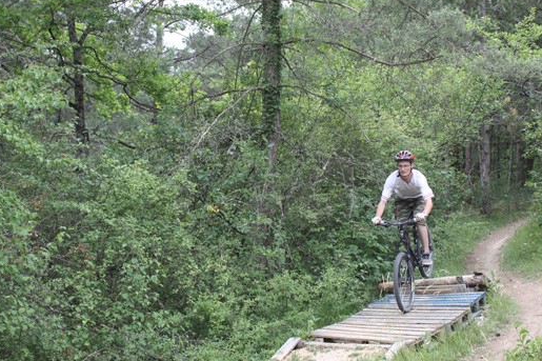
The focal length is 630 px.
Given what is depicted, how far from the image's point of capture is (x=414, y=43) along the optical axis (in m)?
10.6

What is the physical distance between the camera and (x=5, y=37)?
38.9ft

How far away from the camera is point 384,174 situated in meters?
12.0

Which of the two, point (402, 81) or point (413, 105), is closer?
point (402, 81)

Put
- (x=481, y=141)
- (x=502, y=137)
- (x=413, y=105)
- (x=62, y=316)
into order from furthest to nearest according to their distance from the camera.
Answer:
(x=502, y=137) > (x=481, y=141) > (x=413, y=105) > (x=62, y=316)

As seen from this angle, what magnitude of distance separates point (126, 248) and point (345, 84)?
5.87 m

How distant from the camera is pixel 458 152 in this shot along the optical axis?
2508cm

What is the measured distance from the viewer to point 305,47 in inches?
452

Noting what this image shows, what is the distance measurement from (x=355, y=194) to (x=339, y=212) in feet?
1.44

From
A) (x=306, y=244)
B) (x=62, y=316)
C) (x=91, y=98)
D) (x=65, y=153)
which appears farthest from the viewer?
(x=91, y=98)

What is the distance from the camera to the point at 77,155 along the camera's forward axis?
11.2m

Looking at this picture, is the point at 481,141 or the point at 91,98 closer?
the point at 91,98

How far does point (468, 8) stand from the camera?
23893mm

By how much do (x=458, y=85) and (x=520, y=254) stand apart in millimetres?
5887

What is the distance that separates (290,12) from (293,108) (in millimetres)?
1952

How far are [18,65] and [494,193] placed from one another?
22.3m

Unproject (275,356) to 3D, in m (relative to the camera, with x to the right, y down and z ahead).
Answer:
(0.05, 2.11, 7.64)

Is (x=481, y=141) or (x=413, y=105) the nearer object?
(x=413, y=105)

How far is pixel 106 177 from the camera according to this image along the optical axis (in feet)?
30.4

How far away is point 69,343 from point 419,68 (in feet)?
24.5

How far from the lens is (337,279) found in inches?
392

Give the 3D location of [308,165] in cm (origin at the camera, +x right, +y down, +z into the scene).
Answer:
(70, -27, 1152)

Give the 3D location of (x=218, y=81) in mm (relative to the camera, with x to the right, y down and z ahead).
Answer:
(-1103, -2077, 13089)
